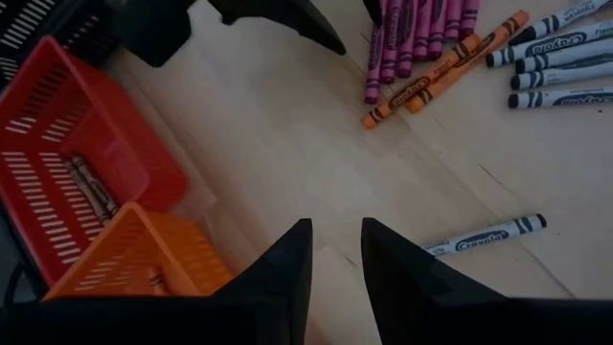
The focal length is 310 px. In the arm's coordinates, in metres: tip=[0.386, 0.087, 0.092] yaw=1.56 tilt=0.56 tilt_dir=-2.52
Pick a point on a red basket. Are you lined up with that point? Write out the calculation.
Red basket: pixel (69, 113)
Spot straight below the gripper: (377, 214)
Offset right in the picture ≈ -0.265 m
Offset up in the picture ≈ 0.084 m
Picture right, in the arm's axes = (cos(yaw), sin(yaw)) = (cos(1.56), sin(1.56)) = (0.011, 1.000)
Picture up, in the arm's axes = (-sin(yaw), cos(yaw)) = (-1.000, 0.011)
Move = offset right × picture right + offset up × picture up = -0.265 × (0.011, 1.000) + 0.084 × (-1.000, 0.011) = (-0.087, -0.264) m
Goal = tip + move = (0.386, 0.087) + (-0.087, -0.264) = (0.299, -0.177) m
Distance to move = √((-0.087)² + (-0.264)²) = 0.278 m
Lined up (within 0.02 m)? 0.278 ≥ 0.02, so no
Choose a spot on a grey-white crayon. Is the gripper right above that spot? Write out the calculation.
Grey-white crayon: pixel (524, 225)
Spot straight below the gripper: (377, 214)
Offset right in the picture ≈ 0.082 m
Offset up in the picture ≈ -0.004 m
Picture right, in the arm's axes = (cos(yaw), sin(yaw)) = (cos(1.56), sin(1.56)) = (0.011, 1.000)
Picture up, in the arm's axes = (-sin(yaw), cos(yaw)) = (-1.000, 0.011)
Move = offset right × picture right + offset up × picture up = 0.082 × (0.011, 1.000) + (-0.004) × (-1.000, 0.011) = (0.005, 0.082) m
Goal = tip + move = (0.386, 0.087) + (0.005, 0.082) = (0.391, 0.169) m
Distance to move = √(0.005² + 0.082²) = 0.082 m
Lined up (within 0.02 m)? 0.082 ≥ 0.02, so no
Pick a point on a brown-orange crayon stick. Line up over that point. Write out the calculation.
Brown-orange crayon stick: pixel (466, 46)
Spot straight below the gripper: (377, 214)
Offset right in the picture ≈ 0.055 m
Offset up in the picture ≈ 0.101 m
Picture right, in the arm's axes = (cos(yaw), sin(yaw)) = (cos(1.56), sin(1.56)) = (0.011, 1.000)
Picture up, in the arm's axes = (-sin(yaw), cos(yaw)) = (-1.000, 0.011)
Move = offset right × picture right + offset up × picture up = 0.055 × (0.011, 1.000) + 0.101 × (-1.000, 0.011) = (-0.100, 0.056) m
Goal = tip + move = (0.386, 0.087) + (-0.100, 0.056) = (0.286, 0.143) m
Distance to move = √((-0.100)² + 0.056²) = 0.115 m
Already lined up (within 0.02 m)? 0.115 ≥ 0.02, so no
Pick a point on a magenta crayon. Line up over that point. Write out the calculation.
Magenta crayon: pixel (405, 24)
Spot straight below the gripper: (377, 214)
Offset right in the picture ≈ 0.021 m
Offset up in the picture ≈ 0.123 m
Picture right, in the arm's axes = (cos(yaw), sin(yaw)) = (cos(1.56), sin(1.56)) = (0.011, 1.000)
Picture up, in the arm's axes = (-sin(yaw), cos(yaw)) = (-1.000, 0.011)
Move = offset right × picture right + offset up × picture up = 0.021 × (0.011, 1.000) + 0.123 × (-1.000, 0.011) = (-0.123, 0.022) m
Goal = tip + move = (0.386, 0.087) + (-0.123, 0.022) = (0.263, 0.109) m
Distance to move = √((-0.123)² + 0.022²) = 0.125 m
Already lined up (within 0.02 m)? 0.125 ≥ 0.02, so no
